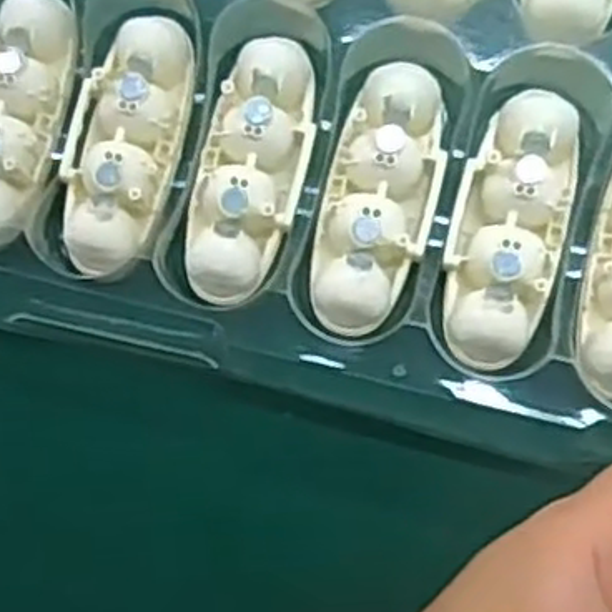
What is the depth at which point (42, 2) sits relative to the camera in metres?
0.26

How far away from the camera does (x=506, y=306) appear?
0.802 ft

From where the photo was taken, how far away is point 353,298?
249 millimetres

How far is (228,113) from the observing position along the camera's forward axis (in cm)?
25.9

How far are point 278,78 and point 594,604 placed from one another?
0.449ft

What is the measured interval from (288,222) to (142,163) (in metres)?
0.04

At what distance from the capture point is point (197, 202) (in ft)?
0.85

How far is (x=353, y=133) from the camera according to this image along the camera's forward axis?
25.8 cm

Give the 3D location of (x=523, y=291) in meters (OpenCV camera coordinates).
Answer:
(0.048, -0.003, 0.248)

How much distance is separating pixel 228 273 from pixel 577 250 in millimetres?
80

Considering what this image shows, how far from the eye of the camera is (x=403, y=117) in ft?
0.83

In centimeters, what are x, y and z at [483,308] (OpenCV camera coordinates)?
(3.9, 0.1, 24.6)

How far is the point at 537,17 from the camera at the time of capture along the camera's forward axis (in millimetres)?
258

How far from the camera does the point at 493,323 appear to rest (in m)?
0.25

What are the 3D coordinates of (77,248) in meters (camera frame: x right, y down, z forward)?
(-0.055, -0.014, 0.254)

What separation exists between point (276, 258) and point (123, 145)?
1.79 inches
